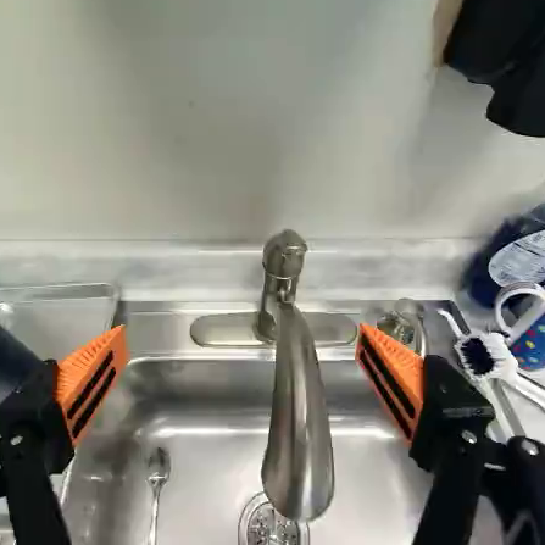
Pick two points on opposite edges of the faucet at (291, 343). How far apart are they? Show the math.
True span ≈ 24.2 cm
Endpoints: (287, 229), (299, 519)
Apparent span = √((299 - 287)² + (519 - 229)²) = 290 px
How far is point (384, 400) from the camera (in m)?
0.15
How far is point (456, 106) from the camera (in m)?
0.31
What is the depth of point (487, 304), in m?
0.45
